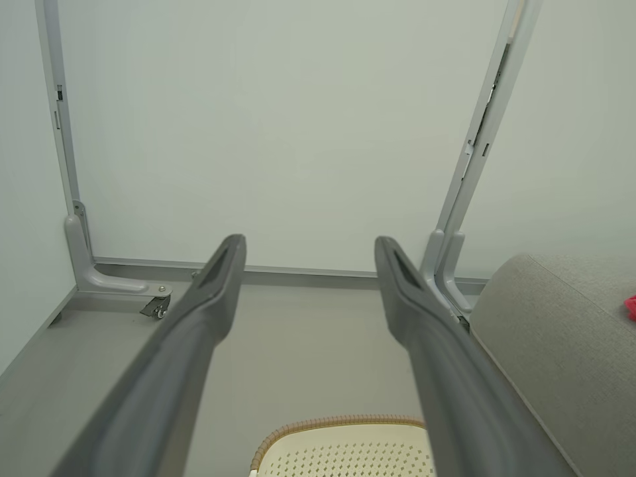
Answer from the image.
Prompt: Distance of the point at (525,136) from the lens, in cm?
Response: around 86.8 centimeters

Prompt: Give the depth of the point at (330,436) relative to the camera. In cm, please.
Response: around 47.3 centimeters

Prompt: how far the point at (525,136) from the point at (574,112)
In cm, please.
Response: around 14.2 centimeters

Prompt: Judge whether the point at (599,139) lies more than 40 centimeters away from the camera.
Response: yes

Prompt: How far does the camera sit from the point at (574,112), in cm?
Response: around 85.6 centimeters

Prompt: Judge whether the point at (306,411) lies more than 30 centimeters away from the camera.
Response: yes

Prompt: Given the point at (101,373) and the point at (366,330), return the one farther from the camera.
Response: the point at (366,330)

